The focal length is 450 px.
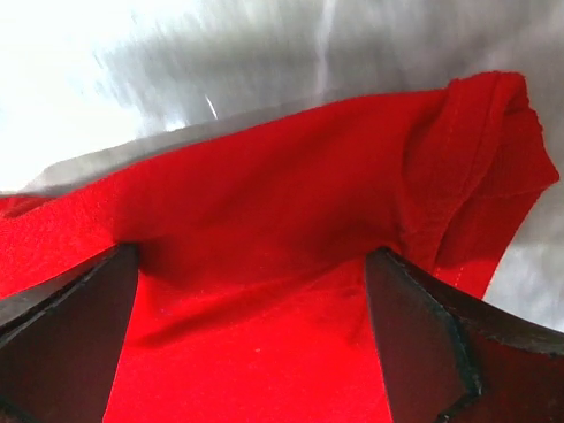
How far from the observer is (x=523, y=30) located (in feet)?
0.376

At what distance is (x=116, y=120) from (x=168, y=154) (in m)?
0.017

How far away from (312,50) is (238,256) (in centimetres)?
6.5

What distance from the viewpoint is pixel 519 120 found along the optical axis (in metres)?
0.124

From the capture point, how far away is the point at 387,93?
4.80 inches

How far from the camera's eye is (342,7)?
11.0 cm

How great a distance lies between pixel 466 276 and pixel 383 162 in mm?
51

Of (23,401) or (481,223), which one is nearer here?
(23,401)

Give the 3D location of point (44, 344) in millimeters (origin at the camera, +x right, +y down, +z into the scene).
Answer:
(-46, 26, 86)

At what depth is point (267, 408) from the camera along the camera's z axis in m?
0.178

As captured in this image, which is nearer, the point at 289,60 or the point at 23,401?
the point at 23,401

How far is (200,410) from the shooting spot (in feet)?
0.586

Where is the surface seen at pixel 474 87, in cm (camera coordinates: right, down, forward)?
(5.1, -3.3, 11.9)

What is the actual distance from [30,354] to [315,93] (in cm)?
9.0

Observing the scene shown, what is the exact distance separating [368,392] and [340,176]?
0.296 feet

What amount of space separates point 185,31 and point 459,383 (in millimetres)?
98

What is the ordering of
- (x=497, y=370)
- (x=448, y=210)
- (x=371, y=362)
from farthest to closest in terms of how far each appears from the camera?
(x=371, y=362) > (x=448, y=210) > (x=497, y=370)

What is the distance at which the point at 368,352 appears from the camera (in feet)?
0.537

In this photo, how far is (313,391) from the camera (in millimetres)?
173

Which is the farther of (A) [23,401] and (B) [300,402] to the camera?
(B) [300,402]

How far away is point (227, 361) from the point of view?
0.546 ft

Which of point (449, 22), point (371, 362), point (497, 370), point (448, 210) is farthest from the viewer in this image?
point (371, 362)

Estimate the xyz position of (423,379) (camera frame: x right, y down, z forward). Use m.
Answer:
(0.029, 0.035, 0.095)
